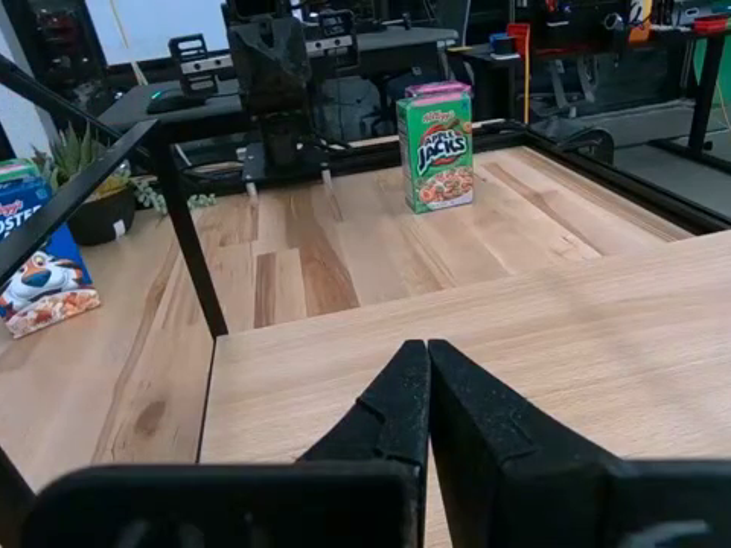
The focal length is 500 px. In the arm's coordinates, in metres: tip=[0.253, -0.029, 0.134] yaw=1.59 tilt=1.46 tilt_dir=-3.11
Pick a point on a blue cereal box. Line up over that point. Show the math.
Blue cereal box: pixel (47, 291)
Spot straight below the gripper: below the picture
Error right in the picture ≈ -0.322 m
Error up in the picture ≈ 0.288 m
Picture right, in the arm's axes = (cos(yaw), sin(yaw)) = (cos(1.59), sin(1.59)) = (-0.019, 1.000)
Picture up, in the arm's axes = (-sin(yaw), cos(yaw)) = (-1.000, -0.019)
Move = error right · picture right + error up · picture up = -0.322 · (-0.019, 1.000) + 0.288 · (-1.000, -0.019) = (-0.282, -0.327) m
Goal = tip + move = (0.253, -0.029) + (-0.282, -0.327) = (-0.029, -0.356) m
Distance to move = √((-0.282)² + (-0.327)²) = 0.432 m
Lined up before the move (within 0.02 m)? 0.432 ≥ 0.02, so no
